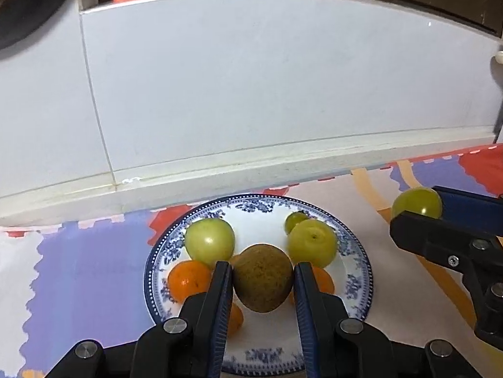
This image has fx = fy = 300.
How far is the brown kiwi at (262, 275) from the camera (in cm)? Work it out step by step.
Real size ~ 2.8 cm
Edge pixels: (260, 243), (266, 312)
Apparent size = sqrt((266 - 260)**2 + (312 - 243)**2) = 69 px
Depth = focal length * real size / apparent size = 300 * 2.8 / 69 = 12.2 cm
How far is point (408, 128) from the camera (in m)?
0.424
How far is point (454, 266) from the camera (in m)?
0.098
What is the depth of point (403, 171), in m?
0.425
